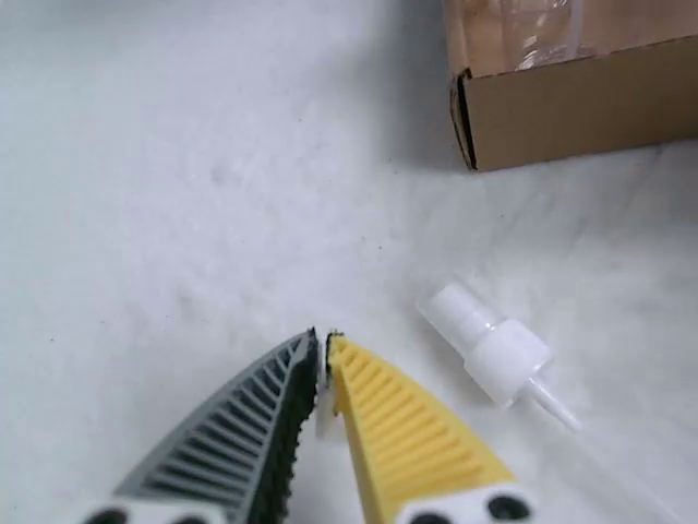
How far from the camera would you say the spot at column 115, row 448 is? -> 19.3 cm
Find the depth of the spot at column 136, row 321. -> 21.5 cm
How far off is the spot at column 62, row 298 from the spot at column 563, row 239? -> 22.2 cm
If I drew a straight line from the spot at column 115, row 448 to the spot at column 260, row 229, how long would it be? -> 10.3 cm
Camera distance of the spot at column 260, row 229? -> 21.3 cm
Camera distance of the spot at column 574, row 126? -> 15.8 cm
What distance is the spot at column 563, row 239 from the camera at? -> 16.8 cm
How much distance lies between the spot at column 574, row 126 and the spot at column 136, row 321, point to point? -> 18.7 cm
